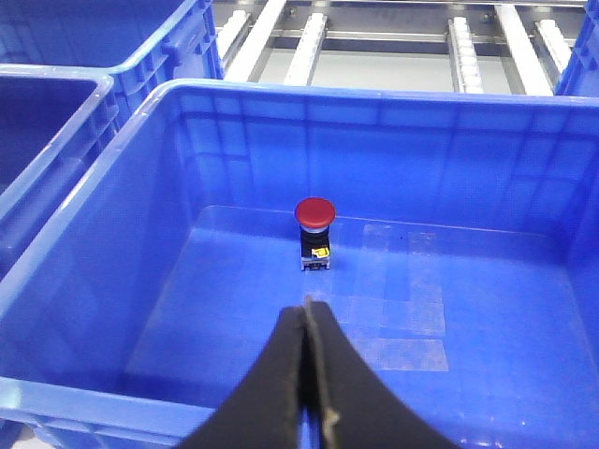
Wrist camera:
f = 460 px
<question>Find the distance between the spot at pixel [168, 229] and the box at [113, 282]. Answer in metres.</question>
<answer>Approximately 0.102 metres</answer>
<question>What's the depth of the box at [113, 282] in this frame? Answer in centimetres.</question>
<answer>Approximately 37.4 centimetres</answer>
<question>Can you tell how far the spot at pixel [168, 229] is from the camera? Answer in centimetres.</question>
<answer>Approximately 46.6 centimetres</answer>
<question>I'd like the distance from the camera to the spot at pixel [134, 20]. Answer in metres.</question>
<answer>Approximately 0.755 metres</answer>
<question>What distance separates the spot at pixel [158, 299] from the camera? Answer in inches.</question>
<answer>Approximately 17.9 inches</answer>
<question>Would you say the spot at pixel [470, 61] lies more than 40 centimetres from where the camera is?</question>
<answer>Yep</answer>
